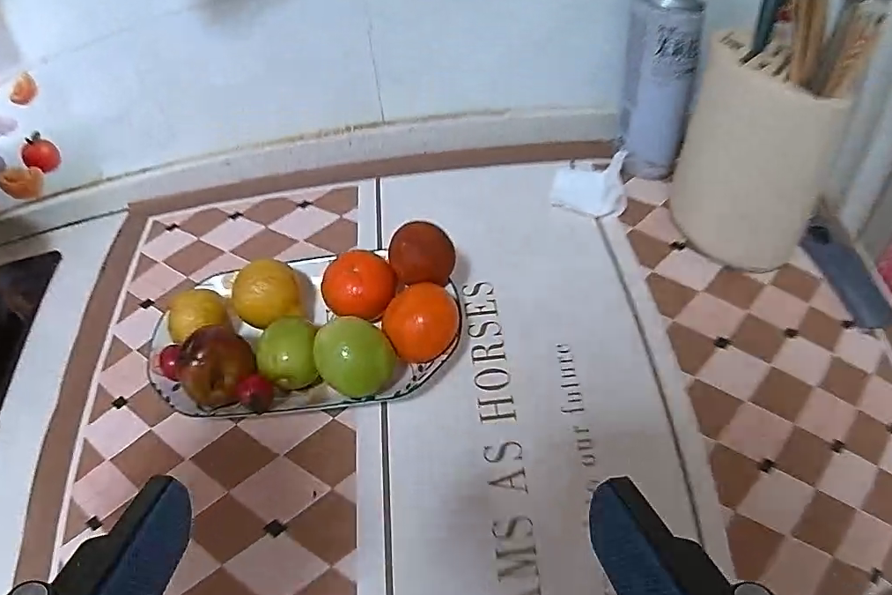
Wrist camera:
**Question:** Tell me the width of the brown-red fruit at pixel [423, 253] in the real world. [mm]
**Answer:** 55 mm.

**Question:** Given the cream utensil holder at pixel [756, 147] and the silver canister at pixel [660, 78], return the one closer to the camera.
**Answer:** The cream utensil holder.

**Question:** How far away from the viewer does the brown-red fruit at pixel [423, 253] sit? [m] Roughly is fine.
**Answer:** 0.43 m.

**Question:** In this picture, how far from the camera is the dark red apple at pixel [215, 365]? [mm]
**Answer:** 402 mm.

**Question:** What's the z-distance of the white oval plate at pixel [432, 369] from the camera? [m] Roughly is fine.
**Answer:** 0.41 m.

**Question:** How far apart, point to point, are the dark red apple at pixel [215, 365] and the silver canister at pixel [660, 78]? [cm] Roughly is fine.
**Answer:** 50 cm.

